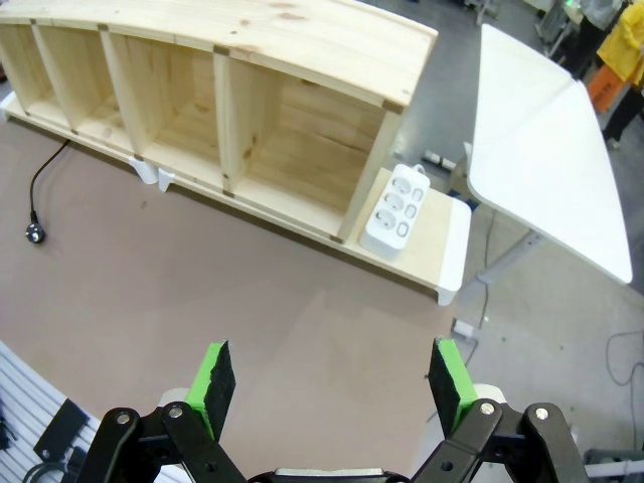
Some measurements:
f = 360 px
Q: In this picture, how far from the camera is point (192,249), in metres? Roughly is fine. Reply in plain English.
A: The z-distance from the camera to point (192,249) is 0.58 m.
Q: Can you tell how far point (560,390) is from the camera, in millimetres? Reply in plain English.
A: From the viewpoint of this photo, point (560,390) is 1528 mm away.
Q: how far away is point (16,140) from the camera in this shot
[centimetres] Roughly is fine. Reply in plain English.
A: Looking through the camera, point (16,140) is about 62 cm away.
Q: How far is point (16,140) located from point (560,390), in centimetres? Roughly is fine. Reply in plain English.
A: The segment joining point (16,140) and point (560,390) has a length of 241 cm.
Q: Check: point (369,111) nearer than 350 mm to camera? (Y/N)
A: N.
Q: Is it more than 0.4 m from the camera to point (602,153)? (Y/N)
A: Y.
